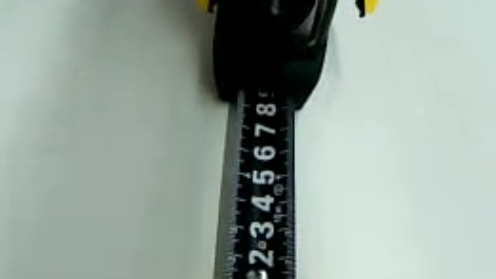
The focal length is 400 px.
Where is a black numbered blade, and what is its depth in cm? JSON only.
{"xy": [261, 238], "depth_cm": 12.7}
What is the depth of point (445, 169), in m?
0.16
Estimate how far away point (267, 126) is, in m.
0.15
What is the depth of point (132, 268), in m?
0.13
